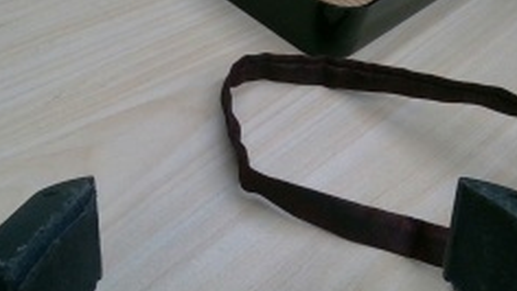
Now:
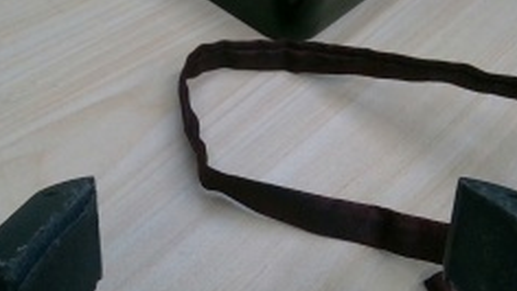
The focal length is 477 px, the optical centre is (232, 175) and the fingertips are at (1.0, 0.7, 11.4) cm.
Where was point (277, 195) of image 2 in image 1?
[314, 200]
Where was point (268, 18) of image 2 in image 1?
[307, 36]
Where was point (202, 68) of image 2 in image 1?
[244, 78]
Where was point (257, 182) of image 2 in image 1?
[296, 186]
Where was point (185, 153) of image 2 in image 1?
[226, 156]
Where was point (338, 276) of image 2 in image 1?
[370, 281]
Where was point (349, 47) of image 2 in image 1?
[385, 66]
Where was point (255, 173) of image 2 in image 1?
[292, 178]
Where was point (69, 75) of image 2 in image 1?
[117, 76]
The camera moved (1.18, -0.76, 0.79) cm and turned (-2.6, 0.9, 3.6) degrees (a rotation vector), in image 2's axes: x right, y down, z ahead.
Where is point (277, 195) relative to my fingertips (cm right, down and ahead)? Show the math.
Same point in image 1: (314, 200)
Lens distortion: small
With the camera's turn undone = (314, 200) rotated by (2.6, -0.9, -3.6) degrees = (307, 173)
Disparity in x = 307 - 277 = 30 px
Pixels from centre = 307 - 232 = 75 px
Depth = (focal length · move right - pixels from centre · move ahead) / disparity = (477 · 1.18 - 75 · 0.79) / 30 = (562.86 - 59.25) / 30 = 503.61 / 30 = 16.8 cm
Right of the camera = (x - centre x) · depth / focal length = (277 - 232) · 16.8 / 477 = 1.6 cm
Down from the camera = (y - centre y) · depth / focal length = (195 - 175) · 16.8 / 477 = 0.7 cm
From the fingertips = (right, down, depth) - fingertips = (1.6, 0.7, 16.8) - (1.0, 0.7, 11.4) = (0.6, 0.0, 5.4) cm
Between the fingers? no
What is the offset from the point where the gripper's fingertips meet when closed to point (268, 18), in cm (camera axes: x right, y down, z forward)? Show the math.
Same point in image 1: (307, 36)
Lens distortion: small
With the camera's turn undone = (307, 36) rotated by (2.6, -0.9, -3.6) degrees = (291, 8)
Disparity in x = 291 - 268 = 23 px
Pixels from centre = 291 - 232 = 59 px
Depth = (focal length · move right - pixels from centre · move ahead) / disparity = (477 · 1.18 - 59 · 0.79) / 23 = (562.86 - 46.61) / 23 = 516.25 / 23 = 22.4 cm
Right of the camera = (x - centre x) · depth / focal length = (268 - 232) · 22.4 / 477 = 1.7 cm
Down from the camera = (y - centre y) · depth / focal length = (18 - 175) · 22.4 / 477 = -7.4 cm
From the fingertips = (right, down, depth) - fingertips = (1.7, -7.4, 22.4) - (1.0, 0.7, 11.4) = (0.7, -8.1, 11.0) cm
Between the fingers? no
